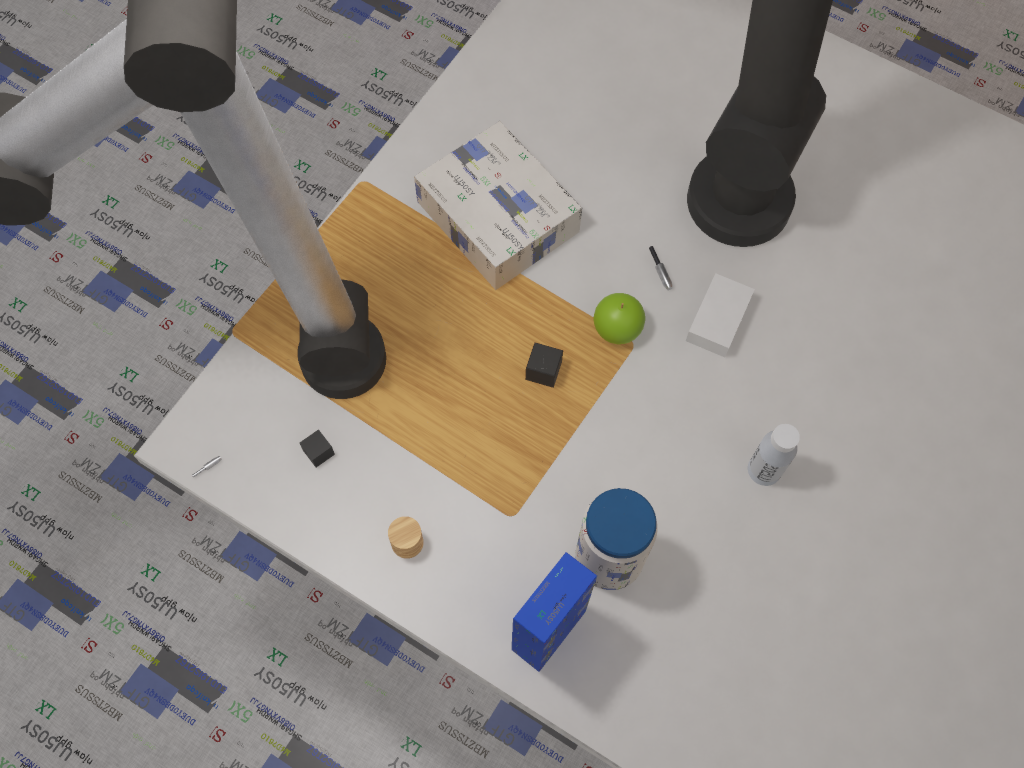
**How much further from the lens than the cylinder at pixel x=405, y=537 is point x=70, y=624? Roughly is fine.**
0.9 m

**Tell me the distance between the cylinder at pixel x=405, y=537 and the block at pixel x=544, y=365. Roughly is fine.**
0.3 m

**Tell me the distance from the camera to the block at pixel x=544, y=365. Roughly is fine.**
1.4 m

